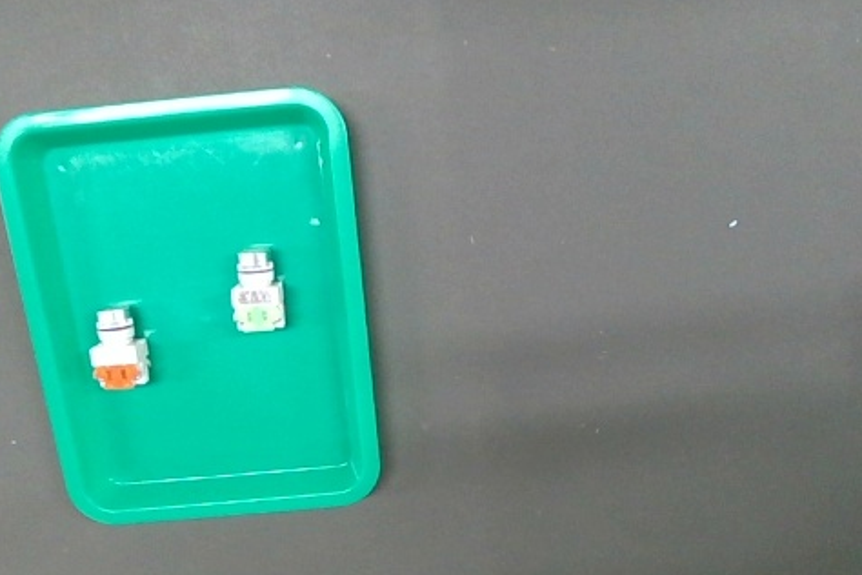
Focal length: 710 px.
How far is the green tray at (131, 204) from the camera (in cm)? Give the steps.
Real span ≈ 33.0 cm
Opposite edges: (166, 100), (207, 515)
Span in the image = sqrt((207 - 166)^2 + (515 - 100)^2) = 417 px
Distance = focal length * real span / span in the image = 710 * 33.0 / 417 = 56.2 cm
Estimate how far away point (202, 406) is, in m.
0.596
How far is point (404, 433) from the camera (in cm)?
60.4
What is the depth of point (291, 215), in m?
0.553
